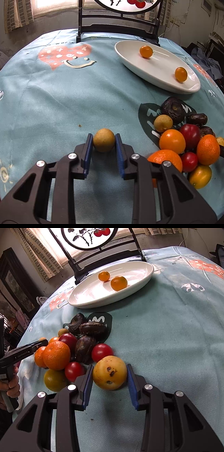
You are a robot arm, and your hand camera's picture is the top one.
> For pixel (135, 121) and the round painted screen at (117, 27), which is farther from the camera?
the round painted screen at (117, 27)
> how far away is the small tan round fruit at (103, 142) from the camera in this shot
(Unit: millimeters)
about 107 millimeters
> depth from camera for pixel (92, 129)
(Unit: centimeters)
about 13.6 centimeters
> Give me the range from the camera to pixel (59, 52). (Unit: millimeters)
about 235 millimeters
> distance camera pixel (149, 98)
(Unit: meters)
about 0.179 meters
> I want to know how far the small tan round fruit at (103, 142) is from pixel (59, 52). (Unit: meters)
about 0.273 meters
